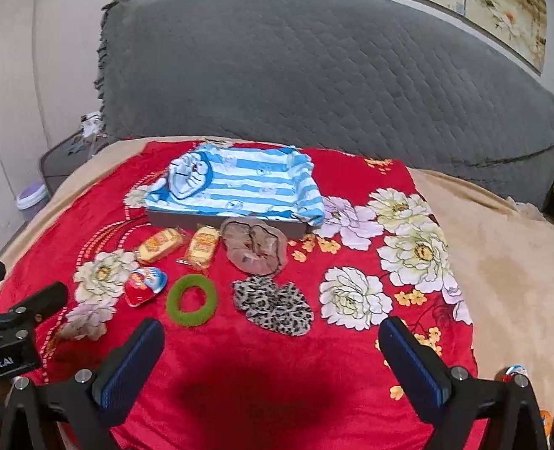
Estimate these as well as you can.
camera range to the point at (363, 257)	16.0 in
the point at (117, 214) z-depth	18.2 in
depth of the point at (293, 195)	21.6 in
